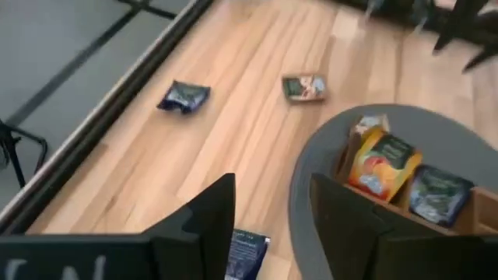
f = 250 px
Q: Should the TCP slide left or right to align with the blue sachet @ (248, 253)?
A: With the gripper as reference, the blue sachet @ (248, 253) sits to the left.
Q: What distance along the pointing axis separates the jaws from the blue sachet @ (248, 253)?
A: The fingertips would draw level with the blue sachet @ (248, 253) after a forward move of 12.0 centimetres.
